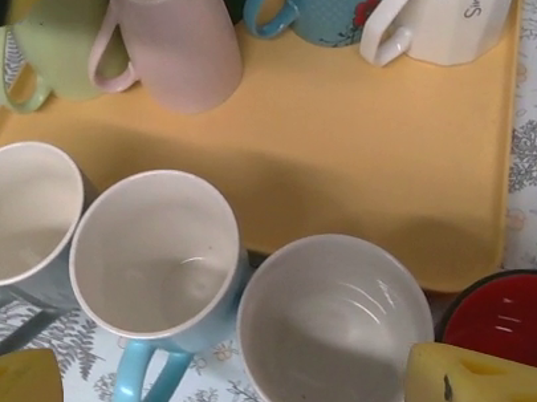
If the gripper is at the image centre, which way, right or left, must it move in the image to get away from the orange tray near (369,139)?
Left.
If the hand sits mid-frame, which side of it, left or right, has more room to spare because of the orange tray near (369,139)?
Left.
